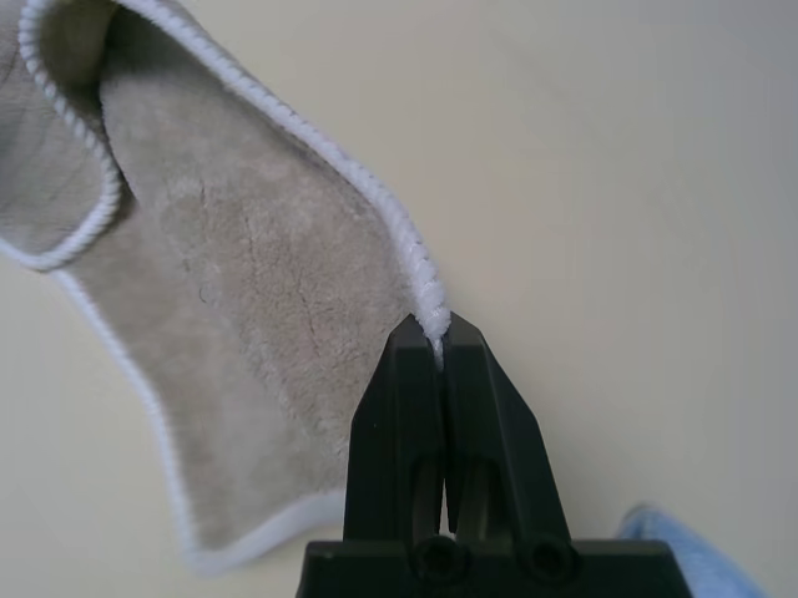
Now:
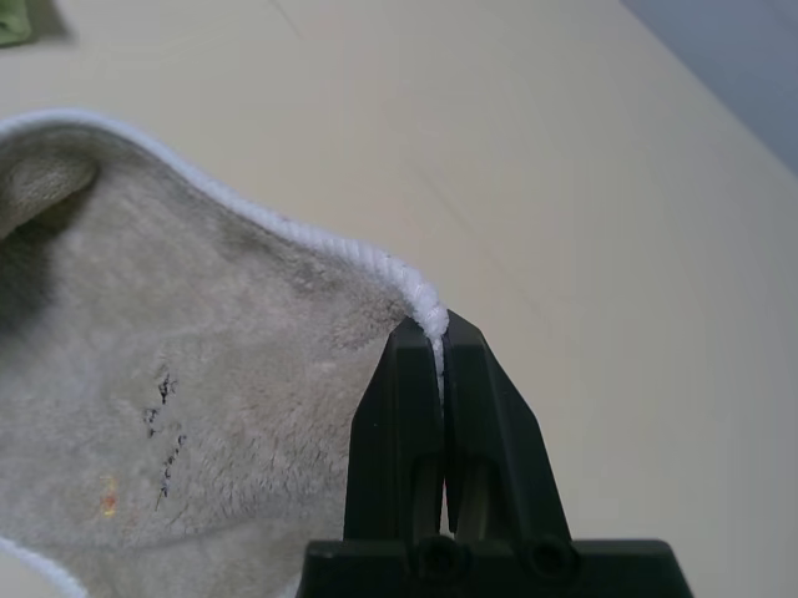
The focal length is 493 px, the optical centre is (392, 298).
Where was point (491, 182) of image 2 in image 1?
[599, 40]
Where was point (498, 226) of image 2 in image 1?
[607, 89]
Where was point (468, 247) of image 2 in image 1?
[572, 113]
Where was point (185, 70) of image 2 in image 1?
out of view
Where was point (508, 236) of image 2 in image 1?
[618, 99]
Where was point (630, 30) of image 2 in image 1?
out of view
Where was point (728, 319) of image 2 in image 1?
out of view
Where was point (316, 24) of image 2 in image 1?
out of view
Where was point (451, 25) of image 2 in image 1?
out of view
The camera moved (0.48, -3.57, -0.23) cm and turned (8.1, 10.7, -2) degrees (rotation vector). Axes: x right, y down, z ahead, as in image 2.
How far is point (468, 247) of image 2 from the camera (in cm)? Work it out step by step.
Match in image 1: (572, 113)
Lens distortion: small
Corrected for the turn = (572, 113) rotated by (-8.1, -10.7, 2) degrees = (473, 200)
Disparity in y = 200 - 247 = -47 px
Pixels from centre = 200 - 298 = -98 px
Depth = (focal length · move down - pixels from centre · move ahead) / disparity = (493 · (-3.57) - (-98) · (-0.23)) / (-47) = (-1760.01 - 22.54) / (-47) = -1782.55 / (-47) = 37.9 cm
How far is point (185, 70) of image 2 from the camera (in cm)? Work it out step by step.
Match in image 1: out of view, so can't triangulate
Depth ≈ 33.6 cm
